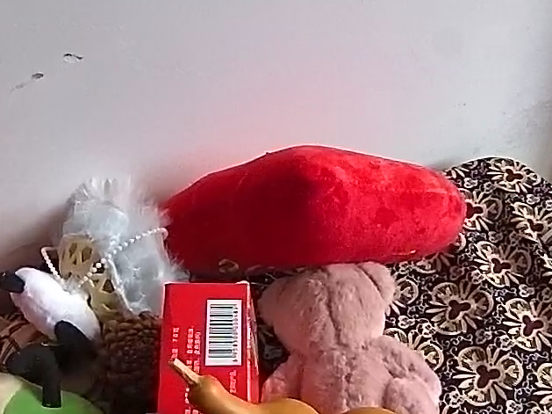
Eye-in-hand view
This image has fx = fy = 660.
[request] To get the red plush cushion at pixel (320,214) to the patterned cloth at pixel (548,361), which way does it have to go in the frame: down or up? Format: JSON
[reply] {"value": "down"}
[request] To bring the patterned cloth at pixel (548,361) to the red plush cushion at pixel (320,214), is the motion to the right or to the left in the image? Format: JSON
[reply] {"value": "left"}
[request] Hey, quick question: would the red plush cushion at pixel (320,214) be narrow enough for the gripper if the fingers open to 3 cm? Format: JSON
[reply] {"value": false}
[request] In terms of the image's left and right, which way does the patterned cloth at pixel (548,361) go to reach the pink teddy bear at pixel (355,361)? Format: JSON
[reply] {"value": "left"}
[request] Down or up in the picture: which way must the red plush cushion at pixel (320,214) go to end up at the pink teddy bear at pixel (355,361)? Format: JSON
[reply] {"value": "down"}
